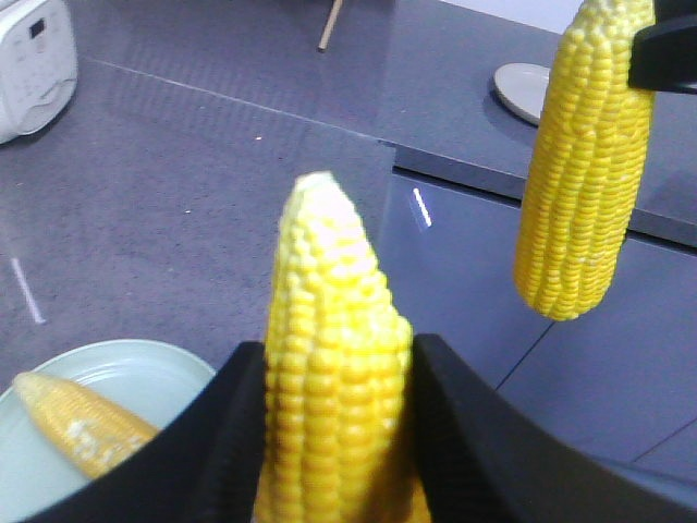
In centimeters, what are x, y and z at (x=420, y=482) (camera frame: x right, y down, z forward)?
(1.7, 5.0, 11.0)

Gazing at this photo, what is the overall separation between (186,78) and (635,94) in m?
0.669

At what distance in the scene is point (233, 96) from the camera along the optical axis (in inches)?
30.08

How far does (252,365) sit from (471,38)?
105.6cm

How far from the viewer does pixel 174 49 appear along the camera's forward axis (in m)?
0.814

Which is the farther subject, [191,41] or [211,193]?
[191,41]

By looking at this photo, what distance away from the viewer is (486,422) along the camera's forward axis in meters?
0.080

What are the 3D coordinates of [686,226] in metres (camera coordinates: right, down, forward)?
(0.541, -0.020, 0.832)

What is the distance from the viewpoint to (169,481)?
0.066 metres

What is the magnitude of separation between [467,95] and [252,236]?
1.665 ft

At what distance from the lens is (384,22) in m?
1.012

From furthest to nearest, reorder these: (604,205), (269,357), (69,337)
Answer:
(69,337) > (604,205) > (269,357)

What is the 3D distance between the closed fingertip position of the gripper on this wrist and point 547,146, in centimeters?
18.5

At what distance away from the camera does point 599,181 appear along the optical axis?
0.264 meters

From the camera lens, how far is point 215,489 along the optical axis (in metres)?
0.068

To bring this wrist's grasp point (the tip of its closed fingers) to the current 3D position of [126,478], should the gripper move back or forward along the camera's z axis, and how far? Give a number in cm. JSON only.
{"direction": "back", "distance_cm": 5.3}

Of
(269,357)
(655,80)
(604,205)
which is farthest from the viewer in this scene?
(604,205)

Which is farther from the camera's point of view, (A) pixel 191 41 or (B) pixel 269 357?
(A) pixel 191 41

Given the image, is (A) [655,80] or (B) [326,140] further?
(B) [326,140]

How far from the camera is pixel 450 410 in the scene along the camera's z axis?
86mm

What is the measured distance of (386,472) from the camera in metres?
0.105

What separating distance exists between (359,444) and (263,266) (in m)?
0.462

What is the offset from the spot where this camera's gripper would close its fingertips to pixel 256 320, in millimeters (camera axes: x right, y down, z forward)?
(-75, 48, 387)

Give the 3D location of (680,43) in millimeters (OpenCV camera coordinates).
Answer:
(120, -68, 188)

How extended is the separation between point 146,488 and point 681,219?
3.094 ft

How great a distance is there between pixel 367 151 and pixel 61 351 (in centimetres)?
46.1

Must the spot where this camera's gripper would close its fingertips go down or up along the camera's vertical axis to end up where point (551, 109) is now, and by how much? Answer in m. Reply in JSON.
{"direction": "up", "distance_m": 0.089}
